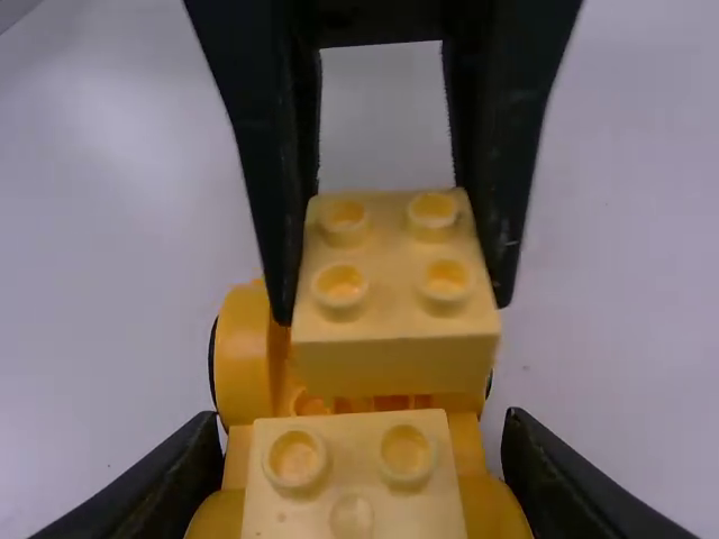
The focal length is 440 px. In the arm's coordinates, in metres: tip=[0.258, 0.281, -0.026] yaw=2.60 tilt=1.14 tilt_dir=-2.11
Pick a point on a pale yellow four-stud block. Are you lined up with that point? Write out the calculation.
Pale yellow four-stud block: pixel (398, 281)
Going straight down, the gripper lands at: (364, 436)
Gap right in the image ≈ 0.007 m
Gap up in the image ≈ 0.014 m
Image right, in the arm's axes = (cos(yaw), sin(yaw)) = (cos(2.60), sin(2.60)) = (-0.857, 0.516)
Image up, in the arm's axes = (-sin(yaw), cos(yaw)) = (-0.516, -0.857)
Move = gap right × image right + gap up × image up = 0.007 × (-0.857, 0.516) + 0.014 × (-0.516, -0.857) = (-0.013, -0.008) m
Target = tip + move = (0.258, 0.281) + (-0.013, -0.008) = (0.245, 0.273) m
Distance to move = √((-0.013)² + (-0.008)²) = 0.015 m
Lined up (within 0.02 m)? 0.015 < 0.02, so yes
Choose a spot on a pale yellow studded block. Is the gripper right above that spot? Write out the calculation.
Pale yellow studded block: pixel (353, 483)
Going straight down, the gripper lands at: (364, 436)
Gap right in the image ≈ -0.001 m
Gap up in the image ≈ -0.016 m
Image right, in the arm's axes = (cos(yaw), sin(yaw)) = (cos(2.60), sin(2.60)) = (-0.857, 0.516)
Image up, in the arm's axes = (-sin(yaw), cos(yaw)) = (-0.516, -0.857)
Move = gap right × image right + gap up × image up = -0.001 × (-0.857, 0.516) + (-0.016) × (-0.516, -0.857) = (0.009, 0.013) m
Target = tip + move = (0.258, 0.281) + (0.009, 0.013) = (0.267, 0.294) m
Distance to move = √(0.009² + 0.013²) = 0.016 m
Lined up (within 0.02 m)? 0.016 < 0.02, so yes
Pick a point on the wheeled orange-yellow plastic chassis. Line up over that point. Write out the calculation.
Wheeled orange-yellow plastic chassis: pixel (467, 446)
Going straight down, the gripper lands at: (364, 436)
Gap right in the image ≈ 0.020 m
Gap up in the image ≈ -0.006 m
Image right, in the arm's axes = (cos(yaw), sin(yaw)) = (cos(2.60), sin(2.60)) = (-0.857, 0.516)
Image up, in the arm's axes = (-sin(yaw), cos(yaw)) = (-0.516, -0.857)
Move = gap right × image right + gap up × image up = 0.020 × (-0.857, 0.516) + (-0.006) × (-0.516, -0.857) = (-0.014, 0.015) m
Target = tip + move = (0.258, 0.281) + (-0.014, 0.015) = (0.244, 0.296) m
Distance to move = √((-0.014)² + 0.015²) = 0.021 m
Lined up before the move (within 0.02 m)? 0.021 ≥ 0.02, so no
